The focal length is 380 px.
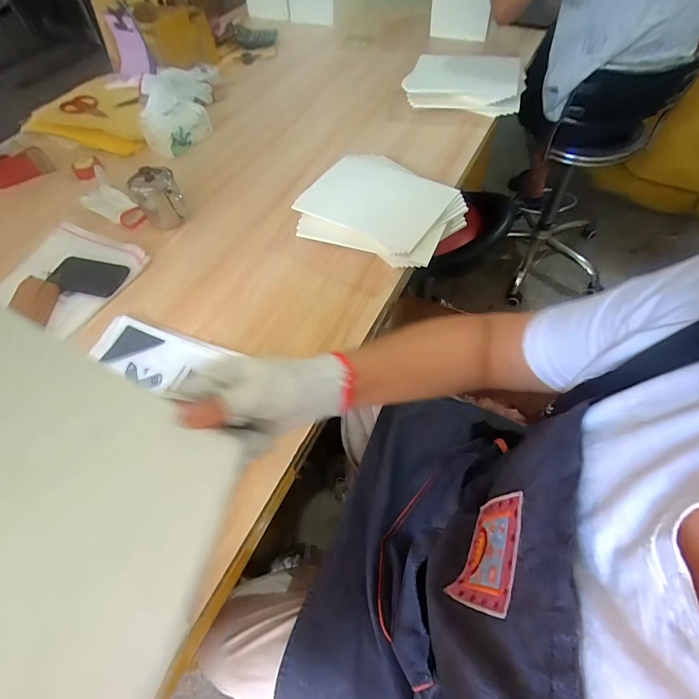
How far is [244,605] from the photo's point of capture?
543 millimetres

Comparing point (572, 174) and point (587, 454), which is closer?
point (587, 454)

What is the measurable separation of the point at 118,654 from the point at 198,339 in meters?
0.443

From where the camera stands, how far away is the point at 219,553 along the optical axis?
0.468 metres

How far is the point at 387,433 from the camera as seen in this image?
64.8 centimetres

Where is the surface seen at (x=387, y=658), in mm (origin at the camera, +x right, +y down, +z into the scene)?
(44, 354, 435)

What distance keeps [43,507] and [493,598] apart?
0.630 metres

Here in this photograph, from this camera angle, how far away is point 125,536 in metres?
0.597

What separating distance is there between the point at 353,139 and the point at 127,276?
0.643 meters

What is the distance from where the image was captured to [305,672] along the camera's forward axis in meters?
0.454

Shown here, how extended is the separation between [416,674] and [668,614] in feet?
1.059

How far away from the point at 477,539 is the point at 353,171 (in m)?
0.648

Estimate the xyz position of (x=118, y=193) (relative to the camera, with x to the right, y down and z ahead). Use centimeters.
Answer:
(-47.9, -32.3, 78.9)

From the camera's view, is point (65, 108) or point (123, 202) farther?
point (65, 108)

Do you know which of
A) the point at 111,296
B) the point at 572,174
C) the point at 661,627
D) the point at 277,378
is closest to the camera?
the point at 661,627

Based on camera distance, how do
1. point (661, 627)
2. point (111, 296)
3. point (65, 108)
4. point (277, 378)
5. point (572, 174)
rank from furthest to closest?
point (572, 174)
point (65, 108)
point (111, 296)
point (277, 378)
point (661, 627)

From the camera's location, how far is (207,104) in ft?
3.289

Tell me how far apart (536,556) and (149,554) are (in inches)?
23.57

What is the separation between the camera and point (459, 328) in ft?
1.220

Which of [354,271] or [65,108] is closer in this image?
[354,271]

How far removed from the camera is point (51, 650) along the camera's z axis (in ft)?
1.593

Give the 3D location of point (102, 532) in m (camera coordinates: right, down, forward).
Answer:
(-0.380, 0.281, 0.586)

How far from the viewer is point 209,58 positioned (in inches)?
43.25
